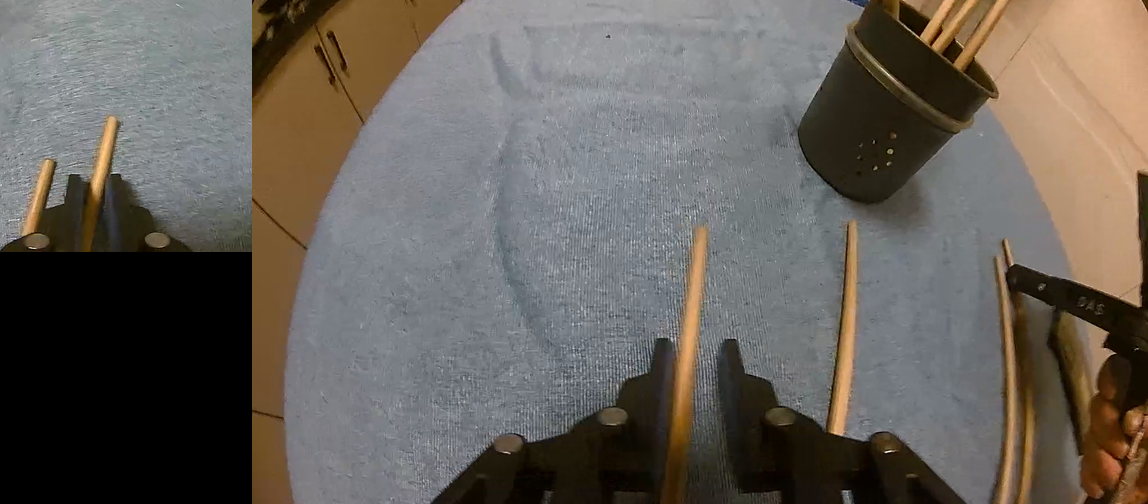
[request] Report the point-to-point distance between the loose chopstick seen at <41, 198> and the spot at <98, 46>. Answer in inches.
[reply] 3.3
[request] Camera distance of the loose chopstick seen at <41, 198>? Answer in inches.
[reply] 5.0
[request] Could you estimate how far the spot at <98, 46> is from the camera? Answer in inches.
[reply] 6.1
